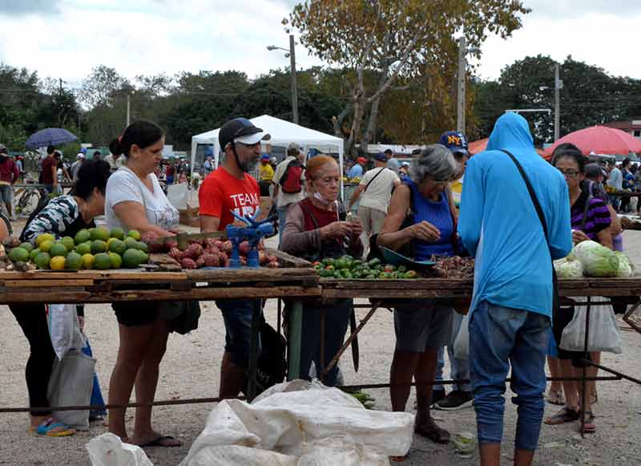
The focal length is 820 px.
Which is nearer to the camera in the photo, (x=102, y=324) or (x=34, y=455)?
(x=34, y=455)

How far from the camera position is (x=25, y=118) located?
60.4 meters

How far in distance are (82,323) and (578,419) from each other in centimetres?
354

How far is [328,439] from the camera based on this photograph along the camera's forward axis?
3.61m

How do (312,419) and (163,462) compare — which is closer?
(312,419)

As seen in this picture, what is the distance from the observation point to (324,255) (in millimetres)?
4941

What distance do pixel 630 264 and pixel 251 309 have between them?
234 centimetres

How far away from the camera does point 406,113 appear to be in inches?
1474

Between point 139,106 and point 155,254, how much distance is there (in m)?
77.3

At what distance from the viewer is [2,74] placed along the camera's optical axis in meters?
74.6

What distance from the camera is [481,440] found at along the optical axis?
405 cm

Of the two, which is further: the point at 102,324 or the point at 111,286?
the point at 102,324

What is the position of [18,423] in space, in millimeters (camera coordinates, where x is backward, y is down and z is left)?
(-5508, 1278, 2036)

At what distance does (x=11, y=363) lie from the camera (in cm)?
696

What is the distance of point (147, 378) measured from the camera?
4918mm

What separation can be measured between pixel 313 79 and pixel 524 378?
3455 cm

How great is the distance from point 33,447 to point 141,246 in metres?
1.70

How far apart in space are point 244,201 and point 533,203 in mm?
1835

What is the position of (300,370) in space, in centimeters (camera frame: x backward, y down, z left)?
(-446, 75, 11)

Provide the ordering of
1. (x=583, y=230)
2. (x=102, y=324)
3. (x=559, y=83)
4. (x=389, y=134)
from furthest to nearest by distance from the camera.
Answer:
(x=559, y=83), (x=389, y=134), (x=102, y=324), (x=583, y=230)

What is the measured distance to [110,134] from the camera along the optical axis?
2808 inches

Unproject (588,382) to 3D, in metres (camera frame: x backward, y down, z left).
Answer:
(-5.86, 1.07, -1.92)

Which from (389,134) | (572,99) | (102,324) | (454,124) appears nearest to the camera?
(102,324)
